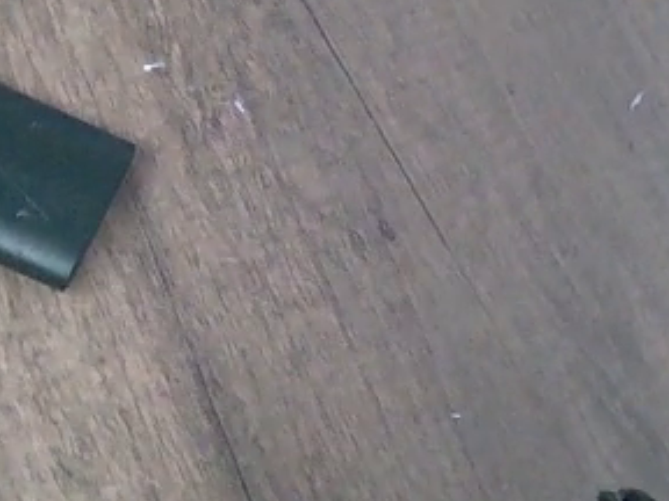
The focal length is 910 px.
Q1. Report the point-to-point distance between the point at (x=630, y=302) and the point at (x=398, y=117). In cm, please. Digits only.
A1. 8.6

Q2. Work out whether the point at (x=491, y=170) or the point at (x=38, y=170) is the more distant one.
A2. point at (x=491, y=170)

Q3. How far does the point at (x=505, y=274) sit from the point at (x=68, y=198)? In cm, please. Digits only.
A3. 12.0

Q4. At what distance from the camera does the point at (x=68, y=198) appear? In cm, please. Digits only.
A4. 20.0

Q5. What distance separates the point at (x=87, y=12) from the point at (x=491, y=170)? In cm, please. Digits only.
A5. 11.9

